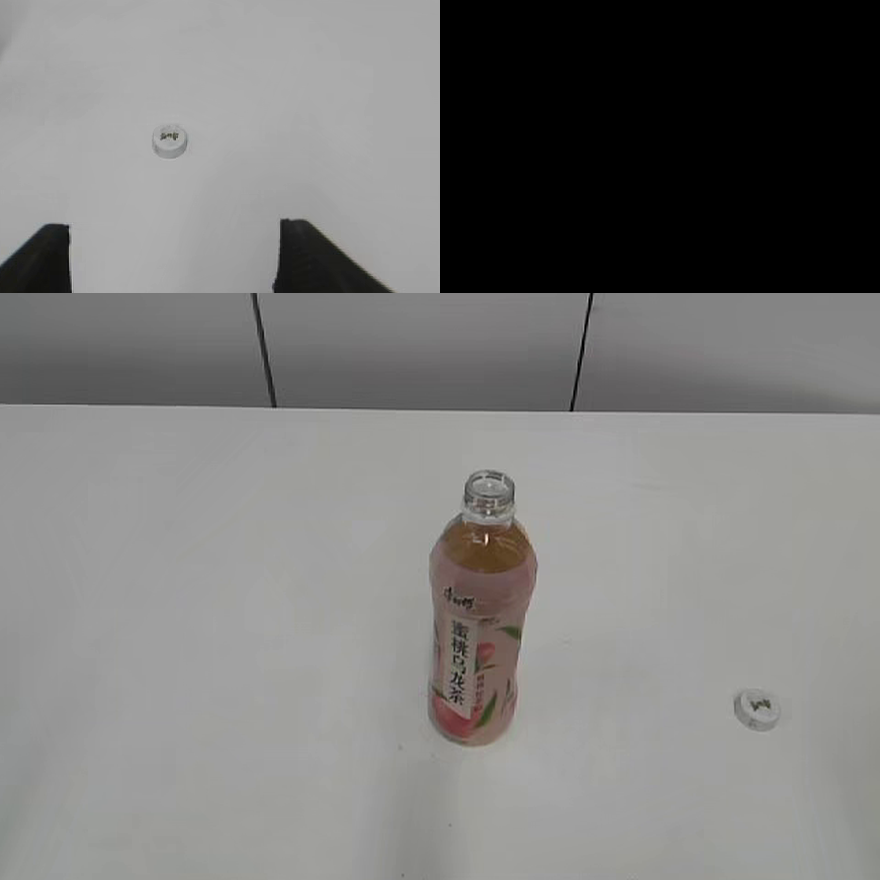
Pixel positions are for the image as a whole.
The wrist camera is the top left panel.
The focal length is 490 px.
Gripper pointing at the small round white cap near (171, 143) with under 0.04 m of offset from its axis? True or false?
False.

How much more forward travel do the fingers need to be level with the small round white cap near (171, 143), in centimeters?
28.5 cm.

